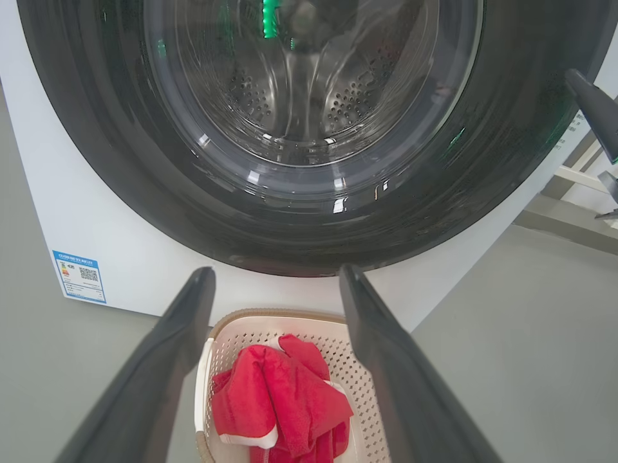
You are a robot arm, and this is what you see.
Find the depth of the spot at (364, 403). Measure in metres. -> 0.506 m
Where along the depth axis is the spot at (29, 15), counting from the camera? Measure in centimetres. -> 21.8 cm
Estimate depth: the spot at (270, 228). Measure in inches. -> 14.6 in
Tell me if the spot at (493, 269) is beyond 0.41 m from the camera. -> Yes
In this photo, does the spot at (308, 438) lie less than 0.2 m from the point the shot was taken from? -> No
